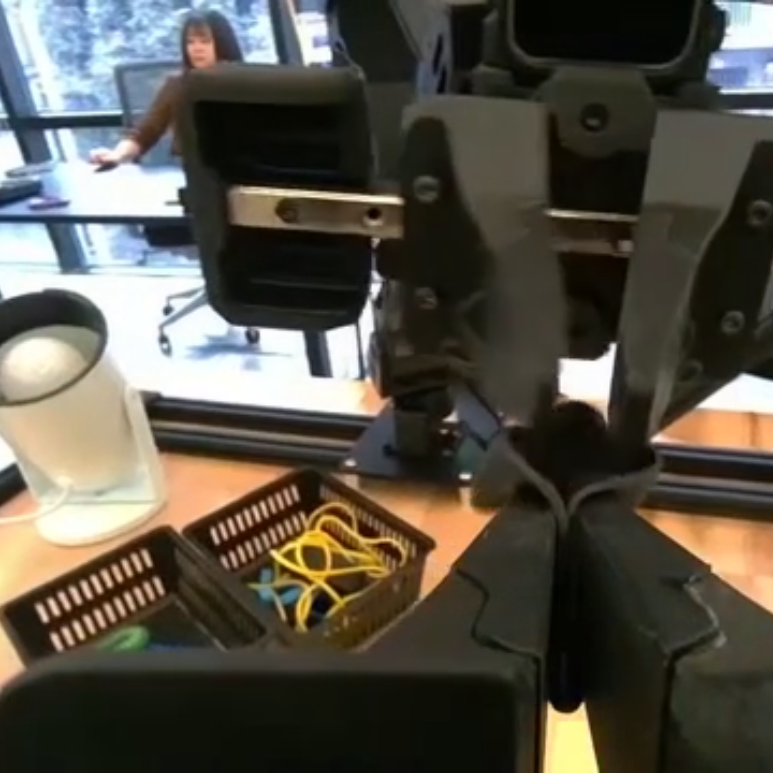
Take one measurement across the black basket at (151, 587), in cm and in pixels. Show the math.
Actual span ≈ 14.2 cm
Opposite edges: (14, 600), (235, 585)
Apparent span = sqrt((235 - 14)^2 + (600 - 585)^2) = 222 px
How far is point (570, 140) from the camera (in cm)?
16.0
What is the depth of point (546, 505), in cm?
9.6
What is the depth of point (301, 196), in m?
0.165
